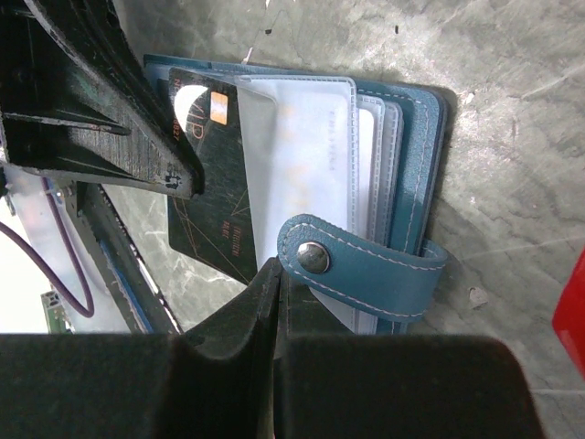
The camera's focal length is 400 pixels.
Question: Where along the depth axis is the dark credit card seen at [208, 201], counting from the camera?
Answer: Approx. 0.177 m.

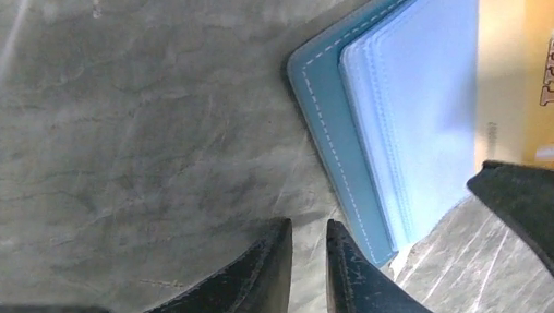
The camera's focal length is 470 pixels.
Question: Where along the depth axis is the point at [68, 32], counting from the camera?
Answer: Approx. 0.096 m.

